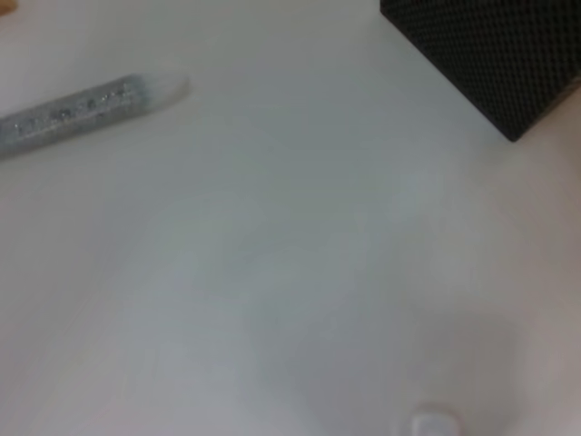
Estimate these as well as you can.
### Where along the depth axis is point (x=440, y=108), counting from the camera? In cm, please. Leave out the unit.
20.1

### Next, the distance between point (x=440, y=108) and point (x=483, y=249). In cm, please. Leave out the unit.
5.3

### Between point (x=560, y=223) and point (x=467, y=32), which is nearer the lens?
point (x=467, y=32)

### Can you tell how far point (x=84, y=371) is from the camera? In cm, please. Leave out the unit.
21.1

